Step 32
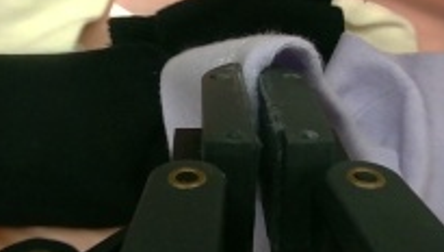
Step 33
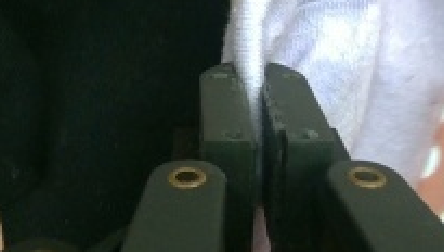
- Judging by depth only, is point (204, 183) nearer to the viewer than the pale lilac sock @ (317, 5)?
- Yes
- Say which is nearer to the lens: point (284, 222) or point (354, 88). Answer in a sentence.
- Point (284, 222) sits closer.
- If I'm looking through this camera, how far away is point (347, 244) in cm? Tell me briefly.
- Roughly 6.3 cm.
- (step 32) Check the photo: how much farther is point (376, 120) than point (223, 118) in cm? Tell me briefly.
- 9.8 cm behind.
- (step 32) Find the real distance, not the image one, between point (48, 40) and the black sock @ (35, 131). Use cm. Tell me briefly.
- approx 5.0 cm
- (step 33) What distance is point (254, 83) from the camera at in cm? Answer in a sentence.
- The depth is 9.6 cm.
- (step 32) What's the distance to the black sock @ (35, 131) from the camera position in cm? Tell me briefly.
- Roughly 21.0 cm from the viewpoint.
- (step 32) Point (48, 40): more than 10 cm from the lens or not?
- Yes
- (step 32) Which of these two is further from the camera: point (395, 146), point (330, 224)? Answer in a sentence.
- Point (395, 146) is further.
